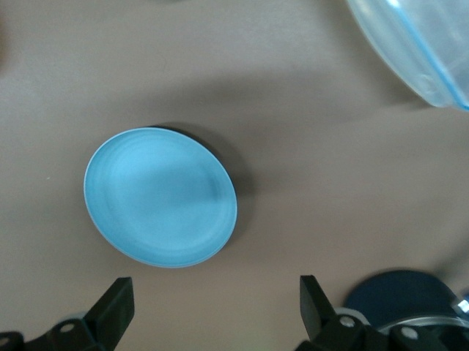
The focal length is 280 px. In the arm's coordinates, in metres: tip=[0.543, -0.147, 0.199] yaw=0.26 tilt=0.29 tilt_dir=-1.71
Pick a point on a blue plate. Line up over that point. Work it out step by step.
Blue plate: at (160, 197)
Where the gripper would land: (245, 162)
Error right in the image ≈ -0.115 m
Error up in the image ≈ -0.053 m
Image right, in the arm's axes = (cos(yaw), sin(yaw)) = (cos(0.26), sin(0.26)) = (0.966, 0.257)
Image up, in the arm's axes = (-sin(yaw), cos(yaw)) = (-0.257, 0.966)
Move = error right × image right + error up × image up = -0.115 × (0.966, 0.257) + (-0.053) × (-0.257, 0.966) = (-0.097, -0.081) m
New position = tip + move = (0.543, -0.147) + (-0.097, -0.081) = (0.446, -0.228) m
Length of the move = √((-0.097)² + (-0.081)²) = 0.126 m
Lined up already (within 0.02 m)? 0.126 ≥ 0.02, so no
